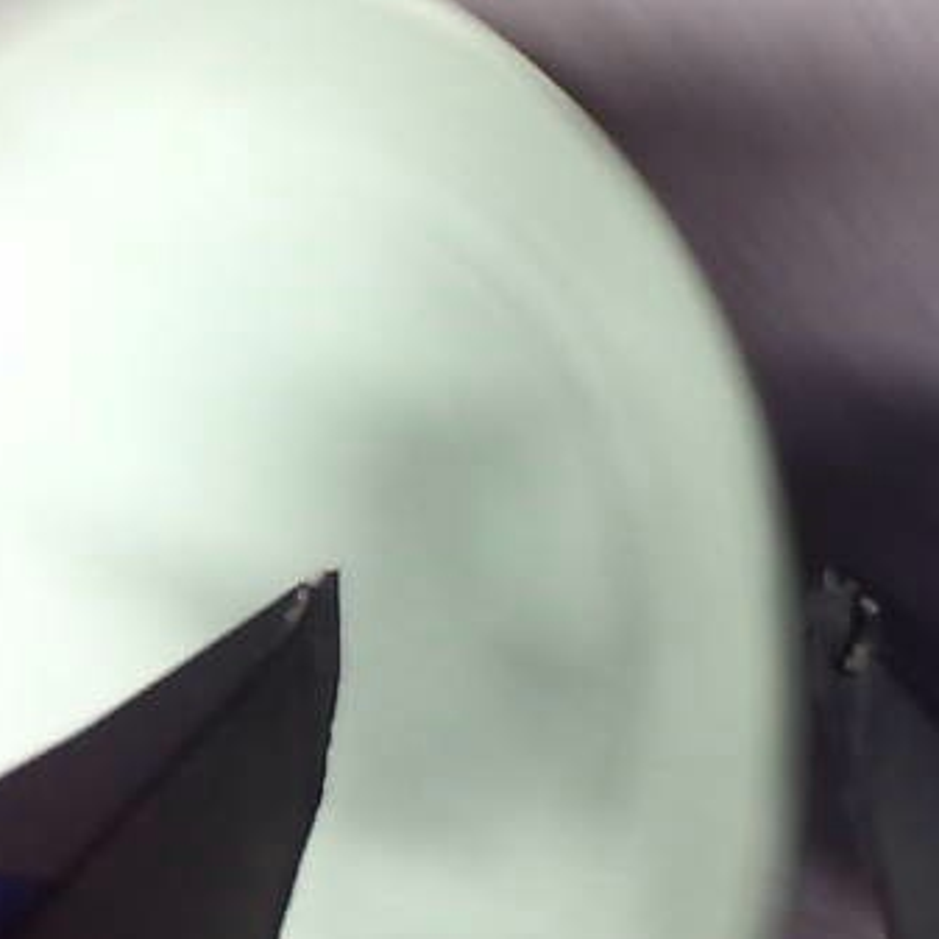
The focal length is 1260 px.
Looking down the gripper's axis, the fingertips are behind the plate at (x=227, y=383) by 78 mm.
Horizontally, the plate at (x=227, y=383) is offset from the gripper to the left.
